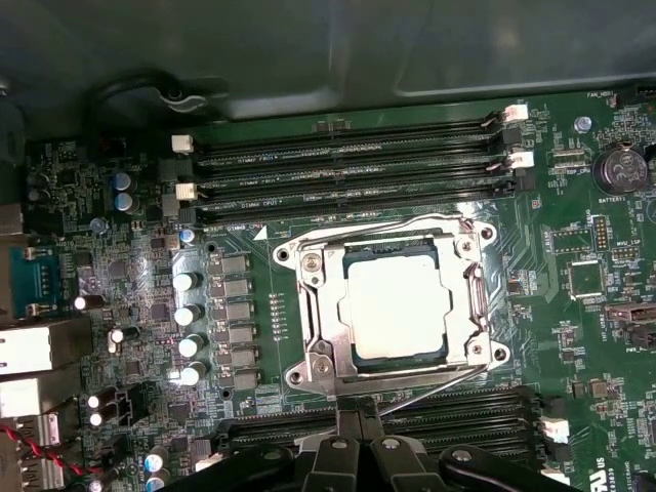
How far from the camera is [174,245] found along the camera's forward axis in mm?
181

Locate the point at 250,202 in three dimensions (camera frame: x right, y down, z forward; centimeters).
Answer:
(-3.4, -2.2, 18.3)

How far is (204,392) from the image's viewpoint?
0.597 ft

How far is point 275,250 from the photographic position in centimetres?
18.3

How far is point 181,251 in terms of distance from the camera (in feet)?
0.60

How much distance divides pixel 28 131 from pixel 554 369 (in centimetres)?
25.6

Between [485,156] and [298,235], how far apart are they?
0.09m

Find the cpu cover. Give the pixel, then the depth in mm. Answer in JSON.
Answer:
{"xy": [395, 309], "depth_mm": 177}

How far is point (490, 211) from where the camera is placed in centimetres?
18.7

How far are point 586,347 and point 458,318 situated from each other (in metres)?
0.07

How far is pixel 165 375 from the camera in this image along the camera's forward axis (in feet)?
0.60

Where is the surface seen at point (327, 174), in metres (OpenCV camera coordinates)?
(0.000, -0.035, 0.184)

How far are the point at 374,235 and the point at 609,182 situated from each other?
110mm

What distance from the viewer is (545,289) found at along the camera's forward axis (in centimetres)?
18.7

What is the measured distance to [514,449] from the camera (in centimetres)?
17.9
